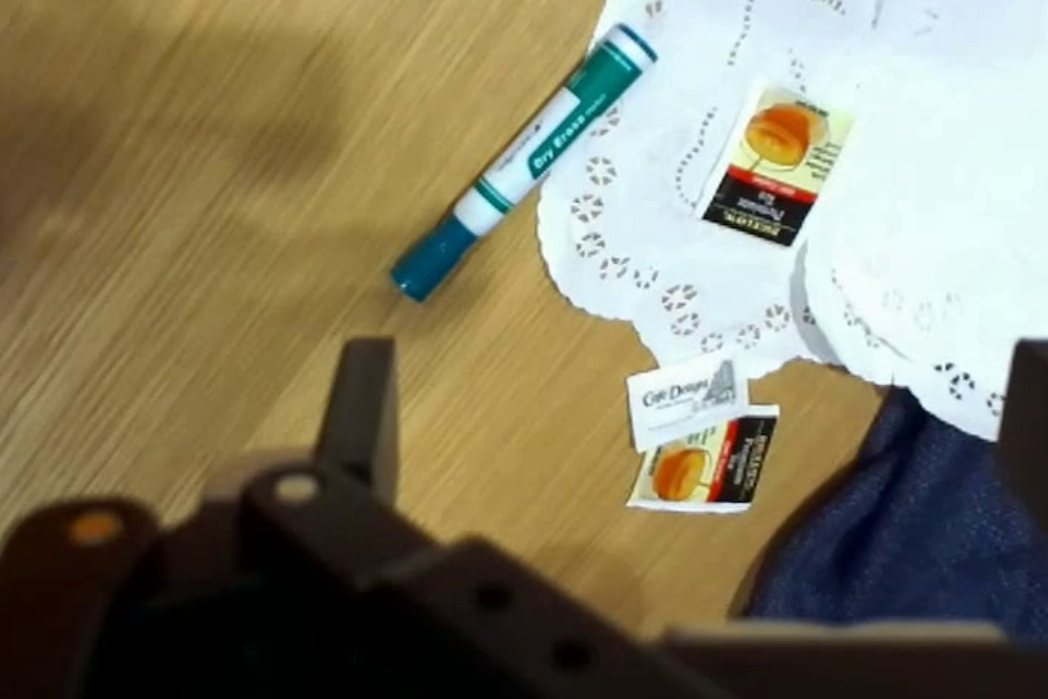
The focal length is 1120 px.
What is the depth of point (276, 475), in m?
0.116
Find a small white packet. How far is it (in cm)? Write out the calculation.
Position in the image: (684, 396)
Opposite edges: (629, 416), (746, 377)
Apparent size = √((746 - 629)² + (416 - 377)²) = 123 px
True size ≈ 5.5 cm
Depth = focal length · true size / apparent size = 1120 · 5.5 / 123 = 50.1 cm
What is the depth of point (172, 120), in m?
0.392
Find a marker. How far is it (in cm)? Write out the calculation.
Position in the image: (616, 62)
Opposite edges: (400, 287), (640, 38)
Apparent size = √((640 - 400)² + (287 - 38)²) = 346 px
True size ≈ 12.7 cm
Depth = focal length · true size / apparent size = 1120 · 12.7 / 346 = 41.1 cm
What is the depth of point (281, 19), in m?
0.389
